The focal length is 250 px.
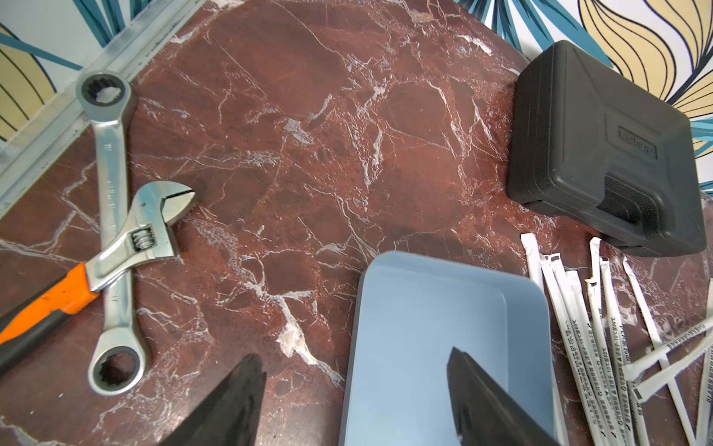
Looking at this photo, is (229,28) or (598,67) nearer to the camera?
(229,28)

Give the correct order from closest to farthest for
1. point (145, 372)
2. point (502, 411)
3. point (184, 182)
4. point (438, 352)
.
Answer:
point (502, 411) → point (145, 372) → point (184, 182) → point (438, 352)

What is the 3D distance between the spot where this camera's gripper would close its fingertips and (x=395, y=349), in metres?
0.150

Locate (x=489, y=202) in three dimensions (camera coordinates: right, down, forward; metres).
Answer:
(0.158, -0.021, 0.297)

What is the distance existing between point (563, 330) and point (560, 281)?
51 mm

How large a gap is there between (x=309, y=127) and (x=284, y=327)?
0.588 feet

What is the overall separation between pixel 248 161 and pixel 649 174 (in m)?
0.435

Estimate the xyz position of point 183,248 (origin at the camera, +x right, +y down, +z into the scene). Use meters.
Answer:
(-0.140, 0.020, 0.203)

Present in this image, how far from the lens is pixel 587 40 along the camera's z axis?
1.155ft

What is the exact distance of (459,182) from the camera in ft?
0.954

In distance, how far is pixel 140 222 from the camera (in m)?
0.182

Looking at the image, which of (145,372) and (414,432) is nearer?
(145,372)

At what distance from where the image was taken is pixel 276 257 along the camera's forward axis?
221 mm

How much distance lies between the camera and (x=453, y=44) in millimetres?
336

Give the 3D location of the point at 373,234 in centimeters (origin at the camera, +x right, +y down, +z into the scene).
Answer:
(1.8, 1.2, 25.0)

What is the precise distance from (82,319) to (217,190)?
12.5 centimetres

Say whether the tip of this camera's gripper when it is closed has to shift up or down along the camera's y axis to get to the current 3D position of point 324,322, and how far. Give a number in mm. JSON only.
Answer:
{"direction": "down", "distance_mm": 33}

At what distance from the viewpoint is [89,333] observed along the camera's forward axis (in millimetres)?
177

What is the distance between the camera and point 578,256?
1.040ft

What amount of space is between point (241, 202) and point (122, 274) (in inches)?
3.75

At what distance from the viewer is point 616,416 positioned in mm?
281

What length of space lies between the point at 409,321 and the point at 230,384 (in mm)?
189

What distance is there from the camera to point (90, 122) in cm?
20.3

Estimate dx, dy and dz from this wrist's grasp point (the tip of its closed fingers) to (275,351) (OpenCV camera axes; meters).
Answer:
(-0.066, 0.050, 0.111)

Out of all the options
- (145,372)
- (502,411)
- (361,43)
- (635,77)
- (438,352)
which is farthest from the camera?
(635,77)

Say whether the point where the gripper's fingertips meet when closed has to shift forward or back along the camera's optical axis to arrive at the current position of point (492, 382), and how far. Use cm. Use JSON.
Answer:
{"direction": "back", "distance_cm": 2.0}

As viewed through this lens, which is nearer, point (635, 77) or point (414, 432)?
point (414, 432)
